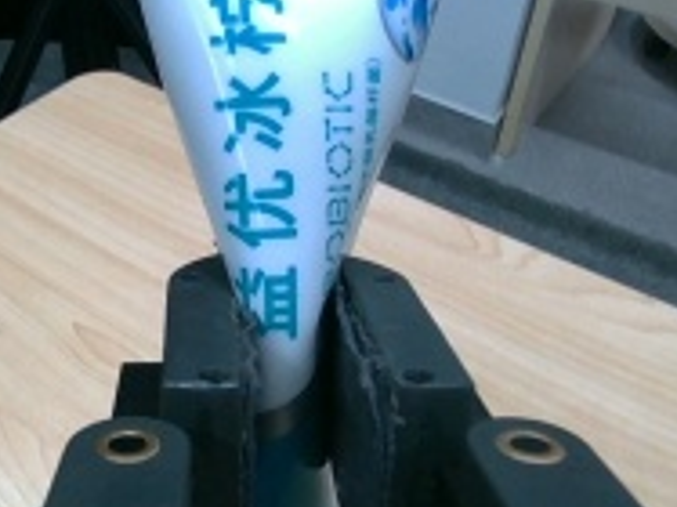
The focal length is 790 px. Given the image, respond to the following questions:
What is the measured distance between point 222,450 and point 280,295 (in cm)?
2.1

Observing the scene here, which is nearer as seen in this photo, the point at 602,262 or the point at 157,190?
the point at 157,190

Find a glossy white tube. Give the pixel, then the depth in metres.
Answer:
[287,56], 0.083 metres

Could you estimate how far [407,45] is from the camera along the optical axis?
0.283 ft

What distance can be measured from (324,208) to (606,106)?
1663mm

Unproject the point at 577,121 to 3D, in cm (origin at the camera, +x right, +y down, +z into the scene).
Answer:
(44.7, -25.2, 160.2)

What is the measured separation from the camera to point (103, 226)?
405 millimetres

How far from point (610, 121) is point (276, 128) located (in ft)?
5.339

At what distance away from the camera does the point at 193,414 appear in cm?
7.5

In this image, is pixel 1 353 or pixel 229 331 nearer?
pixel 229 331

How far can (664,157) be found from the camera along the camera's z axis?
1.536 m

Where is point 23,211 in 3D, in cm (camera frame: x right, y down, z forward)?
(-17.1, -2.3, 40.7)

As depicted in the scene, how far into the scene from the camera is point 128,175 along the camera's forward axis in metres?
0.437

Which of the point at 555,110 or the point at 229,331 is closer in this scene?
the point at 229,331

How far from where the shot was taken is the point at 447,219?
0.436m

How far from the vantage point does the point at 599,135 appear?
157.3cm

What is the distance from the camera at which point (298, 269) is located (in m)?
0.090

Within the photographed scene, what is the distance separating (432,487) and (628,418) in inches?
11.73
